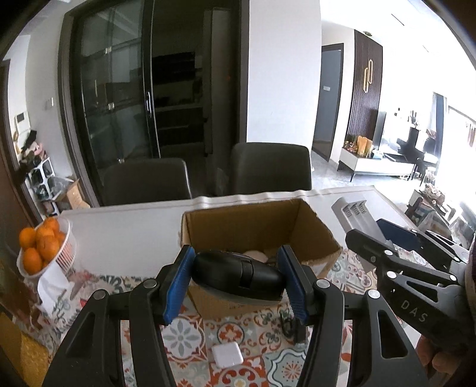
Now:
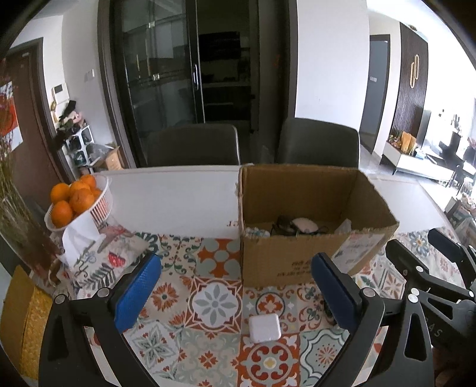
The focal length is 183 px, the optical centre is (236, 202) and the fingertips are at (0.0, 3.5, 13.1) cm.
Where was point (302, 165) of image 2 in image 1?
[245, 202]
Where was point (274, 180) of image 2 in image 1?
[217, 221]
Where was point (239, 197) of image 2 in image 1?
[181, 246]
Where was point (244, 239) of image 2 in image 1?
[188, 286]
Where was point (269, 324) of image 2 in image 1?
[231, 351]
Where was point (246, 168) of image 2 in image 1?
[189, 214]
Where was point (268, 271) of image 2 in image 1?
[220, 306]
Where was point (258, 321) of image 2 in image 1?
[220, 349]
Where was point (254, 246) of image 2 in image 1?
[199, 291]
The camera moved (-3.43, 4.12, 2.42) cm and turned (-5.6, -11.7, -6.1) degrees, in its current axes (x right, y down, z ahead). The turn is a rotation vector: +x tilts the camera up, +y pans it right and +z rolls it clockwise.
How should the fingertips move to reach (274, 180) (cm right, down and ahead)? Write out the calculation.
In image 1: (217, 221)
Lens distortion: small
Without the rotation = (217, 221) rotated by (5.6, 11.7, 6.1) degrees = (254, 203)
Shift in y = 203 − 180 = 23 px
Pixels from centre = 203 − 202 = 1 px
Depth = (focal length × move down − pixels from centre × move ahead) ÷ shift = (183 × 4.12 − 1 × 2.42) ÷ 23 = (753.96 − 2.42) ÷ 23 = 751.54 ÷ 23 = 32.7 cm
Right of the camera ≈ 7.0 cm
Down from the camera ≈ -3.9 cm
Offset = (right, down, depth) − fingertips = (7.0, -3.9, 32.7) − (0.0, 3.5, 13.1) = (7.0, -7.4, 19.6) cm
If I closed now, would that point be between the fingertips? no
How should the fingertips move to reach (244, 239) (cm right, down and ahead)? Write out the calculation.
In image 1: (188, 286)
Lens distortion: too large to triangulate
Estimated depth ≈ 20.1 cm
Right of the camera = (x − centre x) × depth ÷ focal length = (244 − 236) × 20.1 ÷ 183 = 0.9 cm
Down from the camera = (y − centre y) × depth ÷ focal length = (239 − 202) × 20.1 ÷ 183 = 4.1 cm
Offset = (right, down, depth) − fingertips = (0.9, 4.1, 20.1) − (0.0, 3.5, 13.1) = (0.9, 0.6, 7.0) cm
If I closed now, would that point be between the fingertips? no
